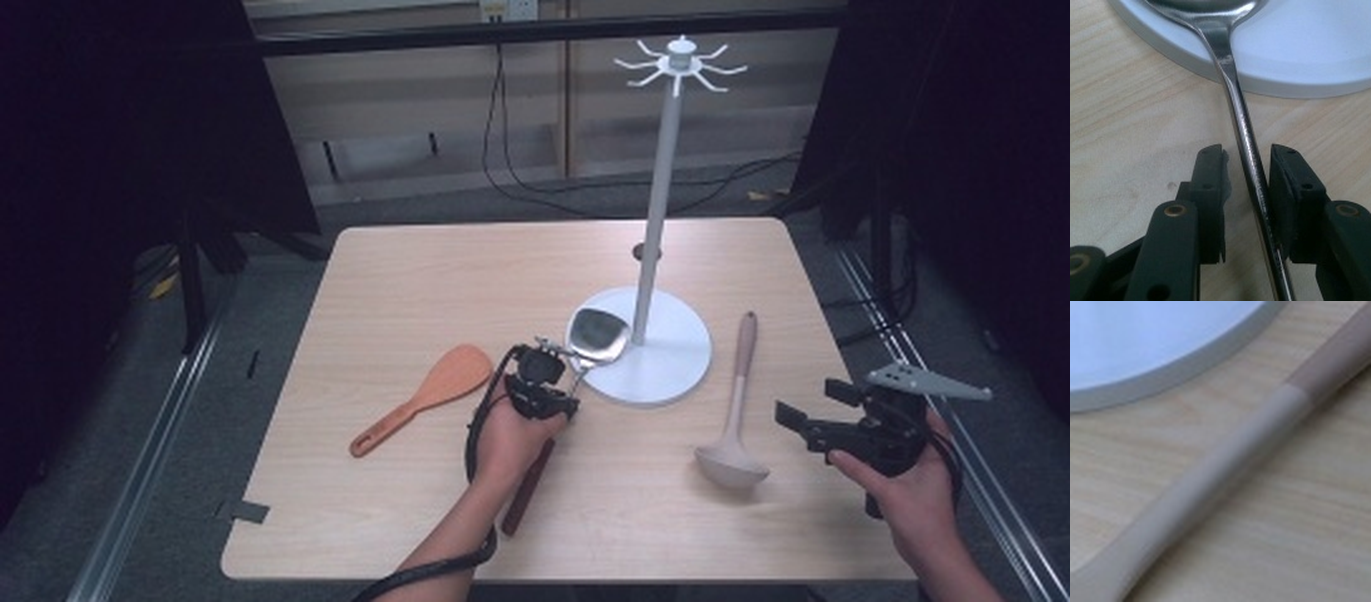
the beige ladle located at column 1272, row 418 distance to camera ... 0.207 m
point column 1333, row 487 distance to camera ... 0.200 m
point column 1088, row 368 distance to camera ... 0.242 m
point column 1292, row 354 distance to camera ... 0.242 m
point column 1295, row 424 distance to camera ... 0.211 m
